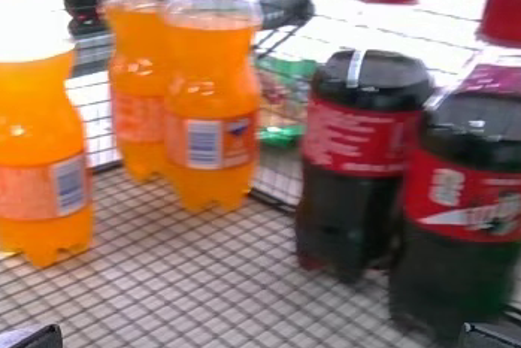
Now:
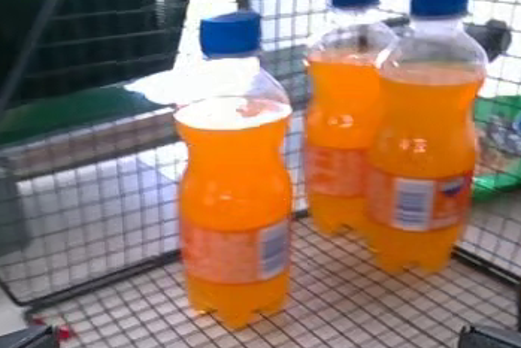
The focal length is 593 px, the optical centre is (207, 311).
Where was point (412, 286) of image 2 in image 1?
[212, 222]
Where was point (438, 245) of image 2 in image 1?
[232, 183]
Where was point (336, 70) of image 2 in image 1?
[130, 18]
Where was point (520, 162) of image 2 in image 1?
hidden
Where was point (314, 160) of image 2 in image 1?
[118, 108]
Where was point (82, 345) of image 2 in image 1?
out of view
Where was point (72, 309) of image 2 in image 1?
out of view
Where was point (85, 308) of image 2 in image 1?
out of view
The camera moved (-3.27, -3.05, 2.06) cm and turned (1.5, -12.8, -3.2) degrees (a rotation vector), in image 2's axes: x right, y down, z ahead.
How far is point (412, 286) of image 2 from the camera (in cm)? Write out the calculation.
In image 1: (212, 222)
Lens distortion: small
Without the rotation = (212, 222) rotated by (-1.5, 12.8, 3.2) degrees = (351, 240)
Shift in x = 351 - 412 = -61 px
Pixels from centre = 351 - 207 = 144 px
Depth = (focal length × move right - pixels from centre × move ahead) / shift = (593 × (-3.27) - 144 × 2.06) / (-61) = (-1939.11 - 296.64) / (-61) = -2235.75 / (-61) = 36.7 cm
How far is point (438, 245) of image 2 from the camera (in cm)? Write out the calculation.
In image 1: (232, 183)
Lens distortion: small
Without the rotation = (232, 183) rotated by (-1.5, 12.8, 3.2) degrees = (375, 200)
Shift in x = 375 - 438 = -63 px
Pixels from centre = 375 - 207 = 168 px
Depth = (focal length × move right - pixels from centre × move ahead) / shift = (593 × (-3.27) - 168 × 2.06) / (-63) = (-1939.11 - 346.08) / (-63) = -2285.19 / (-63) = 36.3 cm
